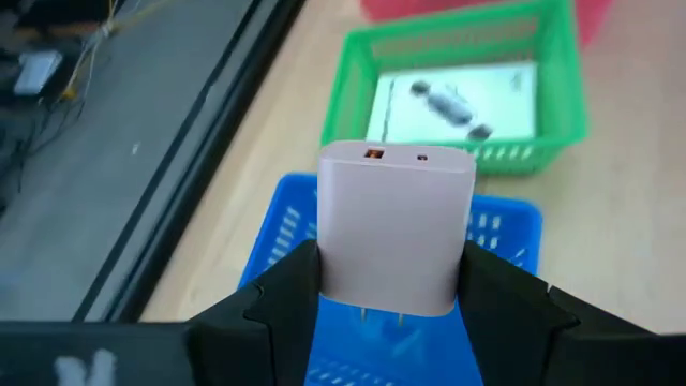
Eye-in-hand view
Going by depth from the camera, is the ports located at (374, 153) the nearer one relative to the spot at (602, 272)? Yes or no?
yes

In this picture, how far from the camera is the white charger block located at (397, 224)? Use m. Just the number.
0.092

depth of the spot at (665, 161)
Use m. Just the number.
0.210

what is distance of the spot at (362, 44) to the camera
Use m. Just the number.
0.272

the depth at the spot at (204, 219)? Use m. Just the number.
0.297

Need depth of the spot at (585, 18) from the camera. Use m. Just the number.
0.235

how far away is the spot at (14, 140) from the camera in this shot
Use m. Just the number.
2.058

